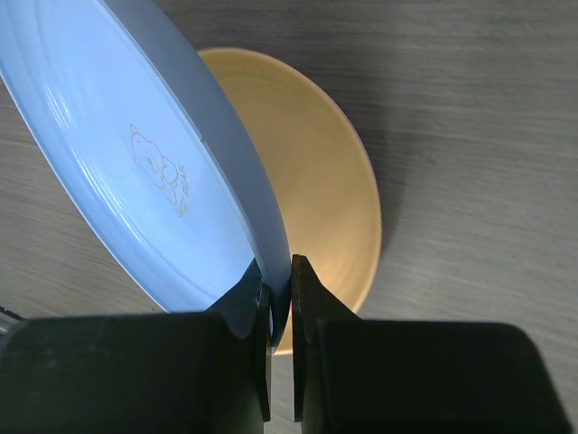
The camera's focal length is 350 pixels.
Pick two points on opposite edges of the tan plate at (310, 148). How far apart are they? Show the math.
Actual size ≈ 14.3 cm
Edge pixels: (260, 53), (369, 289)
Apparent size = √((369 - 260)² + (289 - 53)²) = 260 px
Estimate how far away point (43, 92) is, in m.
0.188
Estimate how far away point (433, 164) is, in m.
0.203
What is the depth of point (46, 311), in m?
0.416
